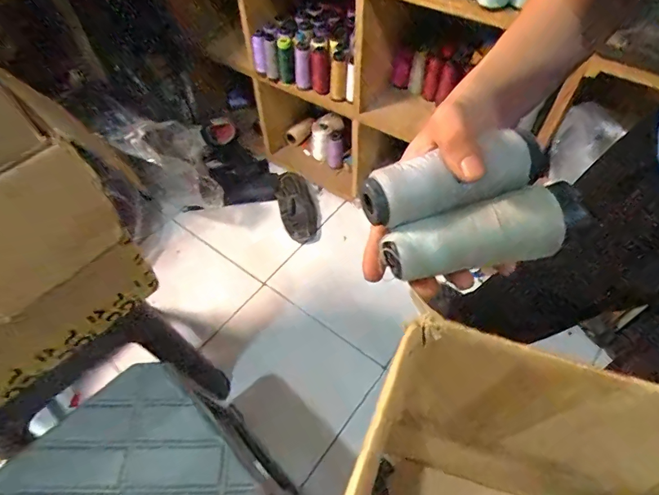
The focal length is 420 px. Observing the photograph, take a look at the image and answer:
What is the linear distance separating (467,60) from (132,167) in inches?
34.71

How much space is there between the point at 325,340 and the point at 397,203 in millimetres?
882

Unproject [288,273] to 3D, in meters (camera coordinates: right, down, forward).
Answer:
(-0.120, 0.076, 1.215)

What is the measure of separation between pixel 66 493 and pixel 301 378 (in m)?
0.599

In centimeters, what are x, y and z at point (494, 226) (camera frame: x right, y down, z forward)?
(10.0, -1.3, 25.6)

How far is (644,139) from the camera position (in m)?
0.477

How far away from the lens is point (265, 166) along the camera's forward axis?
1435mm

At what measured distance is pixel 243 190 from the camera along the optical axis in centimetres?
138.6

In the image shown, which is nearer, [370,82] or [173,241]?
[370,82]

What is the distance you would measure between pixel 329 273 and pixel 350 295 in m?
0.089

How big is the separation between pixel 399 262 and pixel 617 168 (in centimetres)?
38.7

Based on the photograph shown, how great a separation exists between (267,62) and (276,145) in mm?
359

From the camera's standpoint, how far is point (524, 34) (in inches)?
12.42

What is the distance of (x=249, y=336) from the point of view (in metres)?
1.096

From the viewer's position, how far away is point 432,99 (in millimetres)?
1150

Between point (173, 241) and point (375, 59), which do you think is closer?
point (375, 59)

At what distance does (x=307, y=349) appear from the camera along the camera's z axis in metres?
1.072

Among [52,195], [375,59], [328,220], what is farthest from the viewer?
[328,220]

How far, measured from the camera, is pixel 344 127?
1328mm

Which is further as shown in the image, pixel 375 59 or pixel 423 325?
pixel 375 59

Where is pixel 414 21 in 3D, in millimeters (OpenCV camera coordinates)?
(200, -528, 982)

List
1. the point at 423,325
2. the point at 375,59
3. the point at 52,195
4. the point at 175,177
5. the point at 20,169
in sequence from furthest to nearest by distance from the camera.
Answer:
1. the point at 175,177
2. the point at 375,59
3. the point at 52,195
4. the point at 20,169
5. the point at 423,325

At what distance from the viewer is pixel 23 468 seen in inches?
19.12
